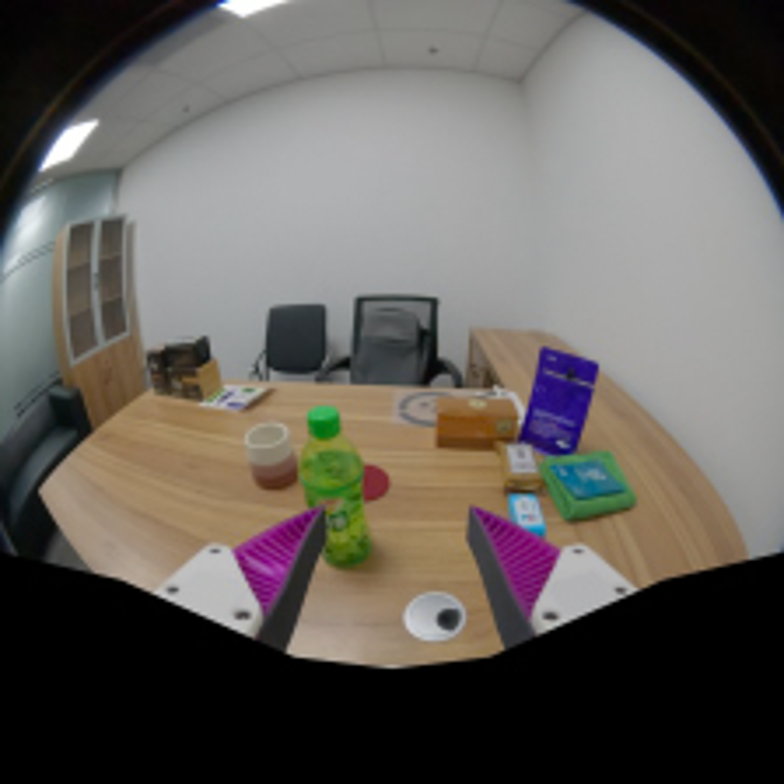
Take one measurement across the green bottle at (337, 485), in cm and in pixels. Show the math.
True span ~ 5.9 cm
Edges: (303, 489), (363, 483)
Span in the image = sqrt((363 - 303)**2 + (489 - 483)**2) = 60 px
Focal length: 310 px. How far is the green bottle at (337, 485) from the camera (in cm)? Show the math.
Depth = focal length * true span / span in the image = 310 * 5.9 / 60 = 30.5 cm
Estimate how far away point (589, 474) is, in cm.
41.2
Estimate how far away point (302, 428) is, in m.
0.62
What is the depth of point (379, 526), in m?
0.39
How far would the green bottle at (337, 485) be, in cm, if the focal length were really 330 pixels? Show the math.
Depth = focal length * true span / span in the image = 330 * 5.9 / 60 = 32.5 cm
